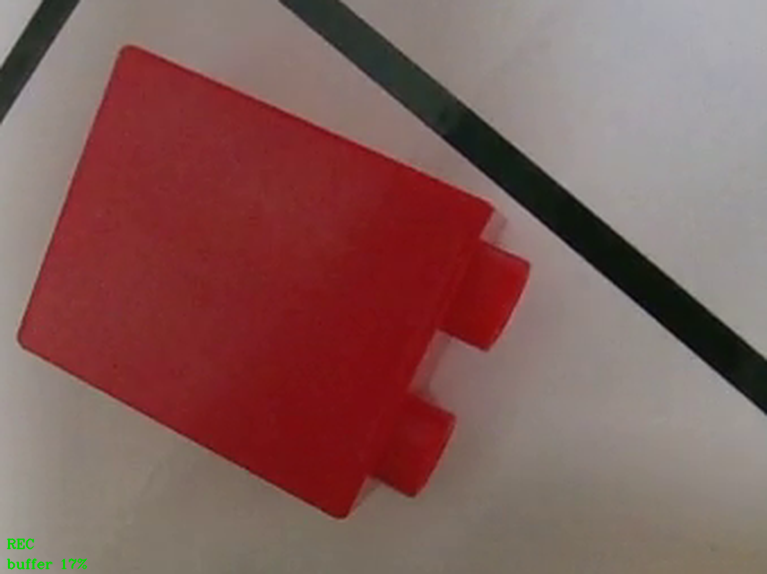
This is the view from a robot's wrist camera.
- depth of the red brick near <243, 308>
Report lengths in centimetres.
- 8.4 centimeters.
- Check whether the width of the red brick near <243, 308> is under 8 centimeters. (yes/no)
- Yes.
